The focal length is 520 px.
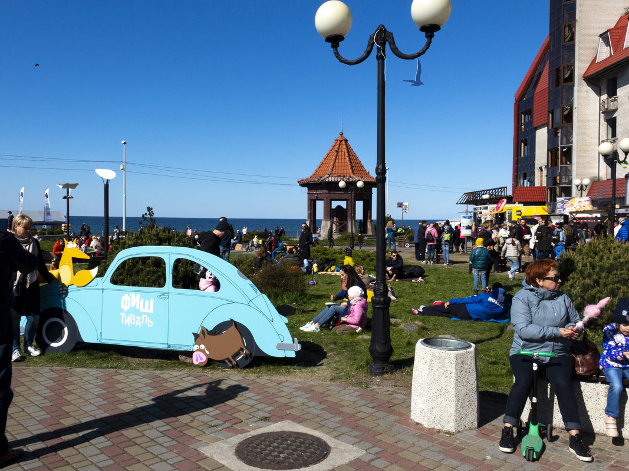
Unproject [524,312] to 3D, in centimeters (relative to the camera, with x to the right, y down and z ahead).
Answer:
(182, 67, 453)

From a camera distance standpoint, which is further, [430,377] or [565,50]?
[565,50]

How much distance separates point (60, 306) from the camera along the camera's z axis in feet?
22.5

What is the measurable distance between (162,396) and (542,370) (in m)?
3.84

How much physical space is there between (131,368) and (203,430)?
2.37 meters

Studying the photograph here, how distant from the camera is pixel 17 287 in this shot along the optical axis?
259 inches

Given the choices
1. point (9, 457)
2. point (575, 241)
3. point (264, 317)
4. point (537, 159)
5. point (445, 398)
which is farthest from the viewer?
point (537, 159)

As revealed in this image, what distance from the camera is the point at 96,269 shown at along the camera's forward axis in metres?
6.88

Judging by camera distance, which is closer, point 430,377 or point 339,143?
point 430,377

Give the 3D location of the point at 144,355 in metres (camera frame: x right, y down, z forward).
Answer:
(-2.43, 1.71, 7.35)

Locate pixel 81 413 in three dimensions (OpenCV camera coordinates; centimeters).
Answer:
(-231, 176, 508)

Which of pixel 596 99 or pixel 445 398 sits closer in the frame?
pixel 445 398

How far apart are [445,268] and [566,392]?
49.2ft

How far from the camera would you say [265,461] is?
4.15 metres

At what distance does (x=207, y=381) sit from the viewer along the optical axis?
6112mm

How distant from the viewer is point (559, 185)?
39.9m

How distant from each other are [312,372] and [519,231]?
13804 mm

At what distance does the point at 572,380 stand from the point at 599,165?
3686cm

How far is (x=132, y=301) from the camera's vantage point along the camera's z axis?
661 cm

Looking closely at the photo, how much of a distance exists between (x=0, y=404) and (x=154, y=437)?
1276 mm

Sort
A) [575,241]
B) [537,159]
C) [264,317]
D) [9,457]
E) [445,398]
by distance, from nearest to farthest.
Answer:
[9,457] < [445,398] < [264,317] < [575,241] < [537,159]

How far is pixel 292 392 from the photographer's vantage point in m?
5.80

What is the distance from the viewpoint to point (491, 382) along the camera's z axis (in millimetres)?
6231
